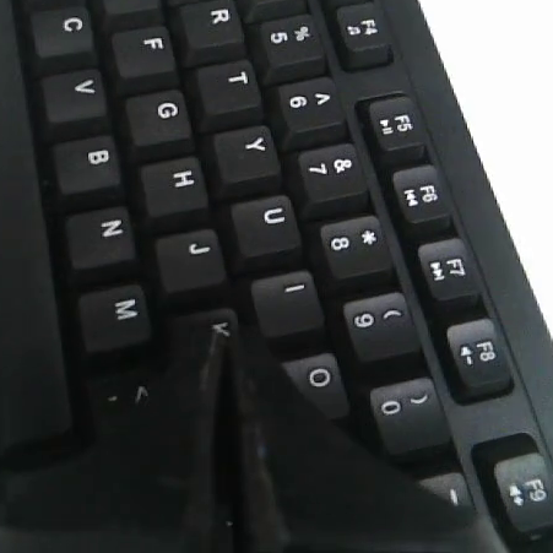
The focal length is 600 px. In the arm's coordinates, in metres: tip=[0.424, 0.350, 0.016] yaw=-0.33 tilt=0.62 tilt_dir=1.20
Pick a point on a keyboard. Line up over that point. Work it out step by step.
Keyboard: at (158, 124)
Where the gripper would land: (222, 402)
Error right in the image ≈ -0.017 m
Error up in the image ≈ 0.064 m
Image right, in the arm's axes = (cos(yaw), sin(yaw)) = (cos(-0.33), sin(-0.33)) = (0.946, -0.324)
Image up, in the arm's axes = (-sin(yaw), cos(yaw)) = (0.324, 0.946)
Move = error right × image right + error up × image up = -0.017 × (0.946, -0.324) + 0.064 × (0.324, 0.946) = (0.005, 0.066) m
New position = tip + move = (0.424, 0.350) + (0.005, 0.066) = (0.429, 0.416) m
Length of the move = √(0.005² + 0.066²) = 0.066 m
Lined up before moving (within 0.02 m)? 0.066 ≥ 0.02, so no
